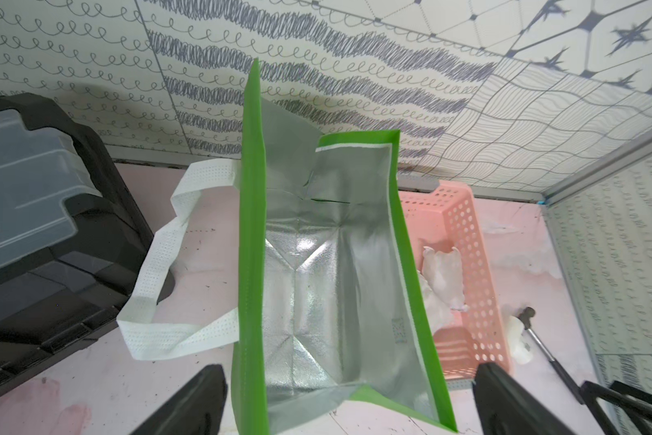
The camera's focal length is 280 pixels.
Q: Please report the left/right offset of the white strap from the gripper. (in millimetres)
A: left 142 millimeters
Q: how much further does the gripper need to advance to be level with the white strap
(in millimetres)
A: ~81 millimeters
